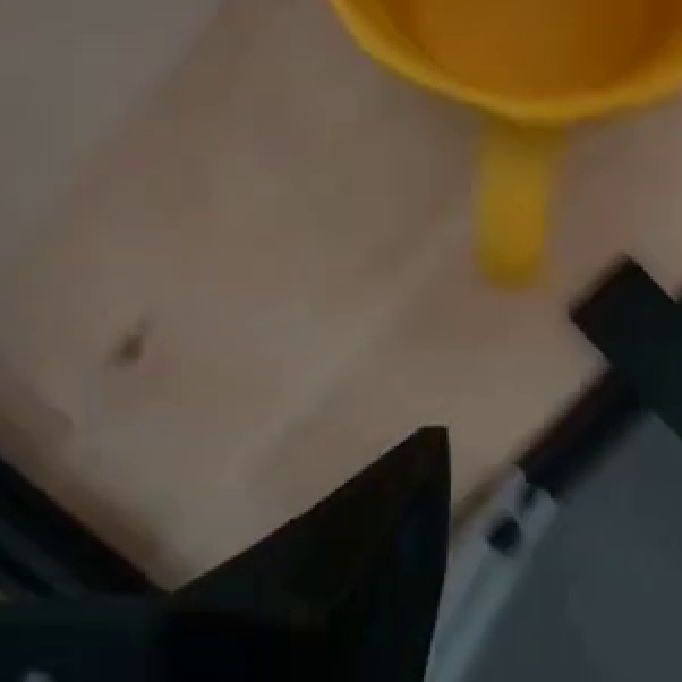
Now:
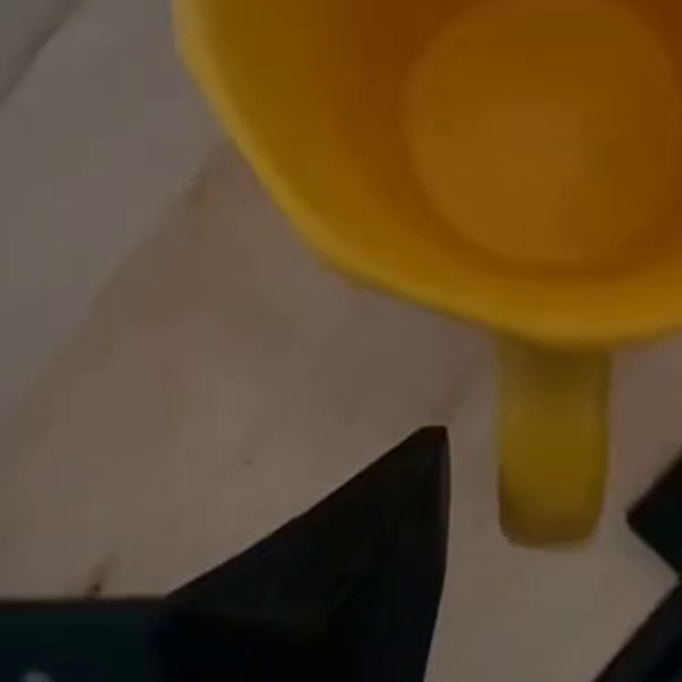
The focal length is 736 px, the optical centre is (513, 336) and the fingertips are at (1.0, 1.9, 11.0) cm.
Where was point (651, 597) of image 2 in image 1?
[584, 367]
